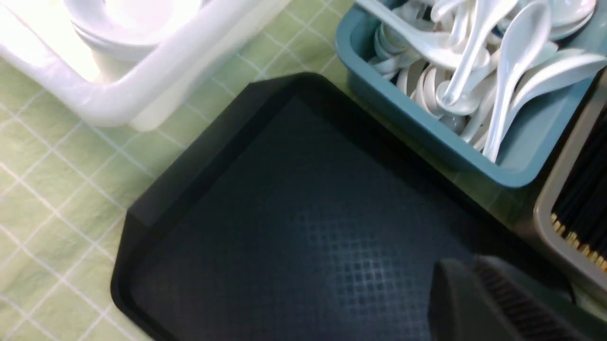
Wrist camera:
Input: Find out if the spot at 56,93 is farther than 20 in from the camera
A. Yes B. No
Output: B
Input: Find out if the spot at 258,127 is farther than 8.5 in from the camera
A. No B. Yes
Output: B
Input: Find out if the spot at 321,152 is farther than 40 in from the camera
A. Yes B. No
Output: B
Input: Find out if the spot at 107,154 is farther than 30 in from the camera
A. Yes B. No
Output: B
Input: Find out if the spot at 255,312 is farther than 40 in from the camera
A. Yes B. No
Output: B
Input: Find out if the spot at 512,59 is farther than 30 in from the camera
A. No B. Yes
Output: A
